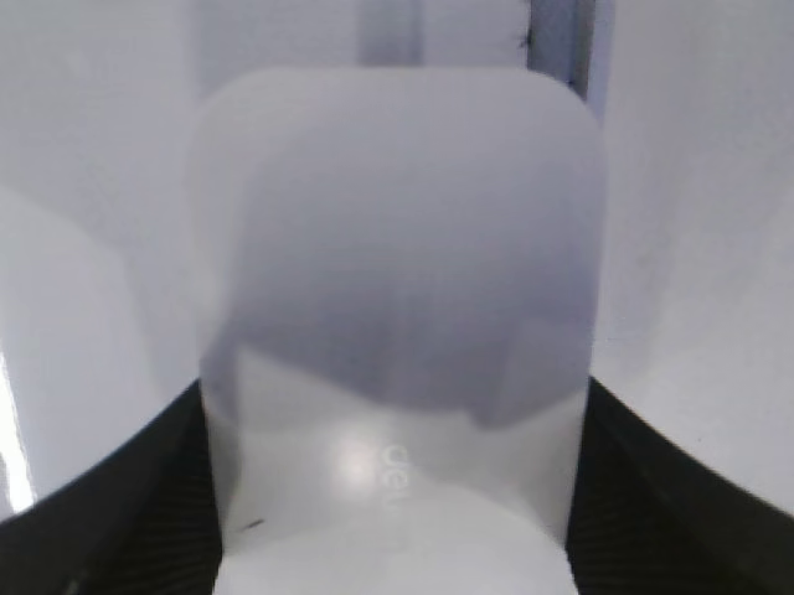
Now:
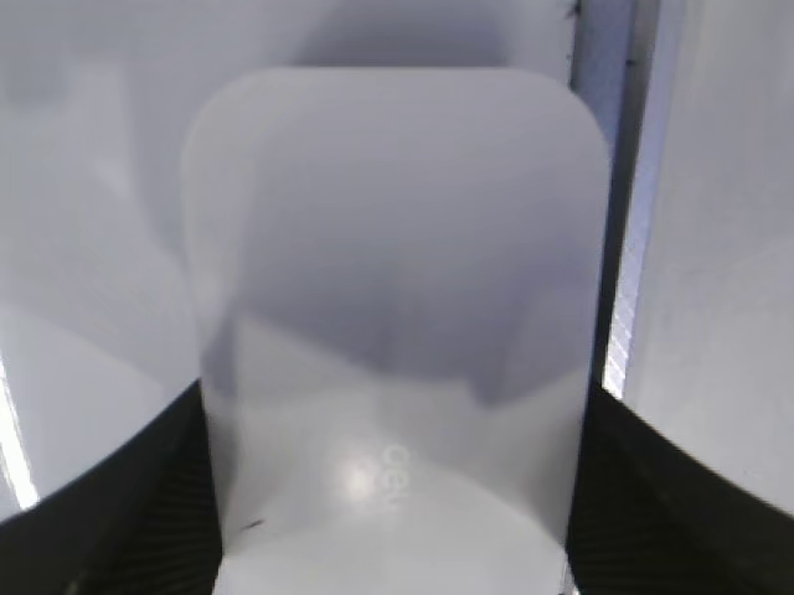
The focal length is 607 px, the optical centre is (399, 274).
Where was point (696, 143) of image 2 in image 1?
[639, 149]
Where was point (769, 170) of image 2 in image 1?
[702, 171]
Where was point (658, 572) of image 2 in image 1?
on the gripper
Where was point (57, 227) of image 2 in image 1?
[119, 218]
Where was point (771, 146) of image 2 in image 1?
[702, 152]
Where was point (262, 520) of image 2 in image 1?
moved
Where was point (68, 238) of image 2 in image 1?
[127, 227]
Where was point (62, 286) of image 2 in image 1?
[120, 267]
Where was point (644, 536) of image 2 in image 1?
on the gripper
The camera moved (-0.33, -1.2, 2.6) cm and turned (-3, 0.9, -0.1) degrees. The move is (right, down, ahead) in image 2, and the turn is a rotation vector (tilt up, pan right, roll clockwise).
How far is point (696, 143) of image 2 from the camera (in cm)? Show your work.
Match in image 1: (639, 149)
Lens distortion: small
With the camera's turn undone = (639, 149) rotated by (3, -0.9, 0.1) degrees = (631, 117)
Disparity in x = 631 - 696 = -65 px
Pixels from centre = 631 - 399 = 232 px
Depth = (focal length × move right - pixels from centre × move ahead) / disparity = (607 × (-0.33) - 232 × 2.6) / (-65) = (-200.31 - 603.2) / (-65) = -803.51 / (-65) = 12.4 cm
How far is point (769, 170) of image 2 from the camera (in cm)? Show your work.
Match in image 1: (702, 171)
Lens distortion: small
With the camera's turn undone = (702, 171) rotated by (3, -0.9, 0.1) degrees = (693, 139)
Disparity in x = 693 - 769 = -76 px
Pixels from centre = 693 - 399 = 294 px
Depth = (focal length × move right - pixels from centre × move ahead) / disparity = (607 × (-0.33) - 294 × 2.6) / (-76) = (-200.31 - 764.4) / (-76) = -964.71 / (-76) = 12.7 cm
